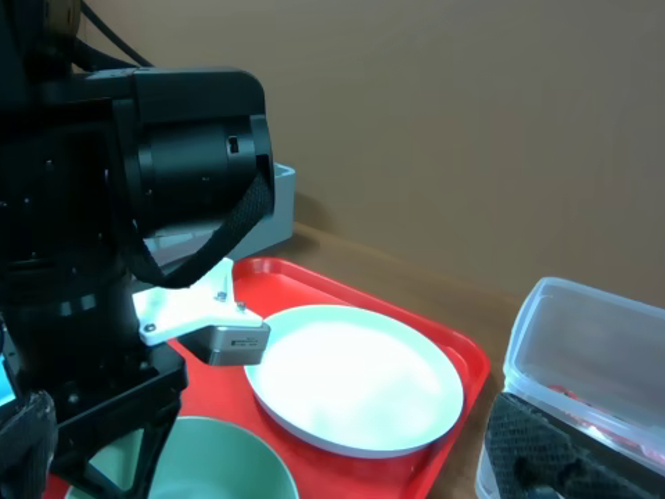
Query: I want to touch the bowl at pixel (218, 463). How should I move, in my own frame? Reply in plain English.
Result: Your fingertips get to the bowl at pixel (218, 463) if you move the hand 34 mm left, 166 mm down and 126 mm forward.
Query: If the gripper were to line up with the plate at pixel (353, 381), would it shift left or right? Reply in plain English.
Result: To grasp the plate at pixel (353, 381), the jaws have to slide right.
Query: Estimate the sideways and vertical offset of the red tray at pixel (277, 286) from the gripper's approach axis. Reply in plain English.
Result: To center the red tray at pixel (277, 286) on the tool axis, the gripper moves 5 mm right and 193 mm down.
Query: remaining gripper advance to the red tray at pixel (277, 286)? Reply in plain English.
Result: In the pointing direction, the distance still to close between the jaws and the red tray is 399 mm.
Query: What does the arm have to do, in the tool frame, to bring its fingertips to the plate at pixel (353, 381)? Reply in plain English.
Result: The hand-frame displacement from the fingertips to the plate at pixel (353, 381) is 70 mm right, 195 mm down and 234 mm forward.
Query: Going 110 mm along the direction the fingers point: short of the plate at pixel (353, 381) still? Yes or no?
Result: yes
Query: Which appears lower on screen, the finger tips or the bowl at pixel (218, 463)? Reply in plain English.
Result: In the picture, the bowl at pixel (218, 463) appears lower than the finger tips.
